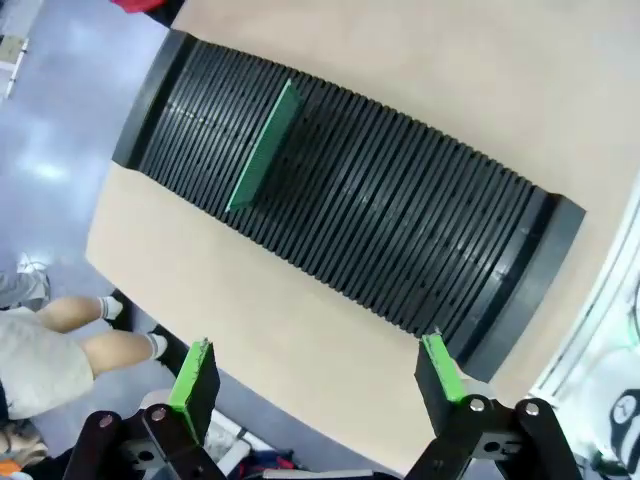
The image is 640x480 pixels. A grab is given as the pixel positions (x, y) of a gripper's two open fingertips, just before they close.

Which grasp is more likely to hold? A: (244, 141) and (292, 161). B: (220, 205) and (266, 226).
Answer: A

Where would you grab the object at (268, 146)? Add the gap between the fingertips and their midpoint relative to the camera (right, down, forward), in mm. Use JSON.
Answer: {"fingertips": [[253, 144], [282, 158]], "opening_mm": 33, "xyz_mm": [-45, -83, 309]}

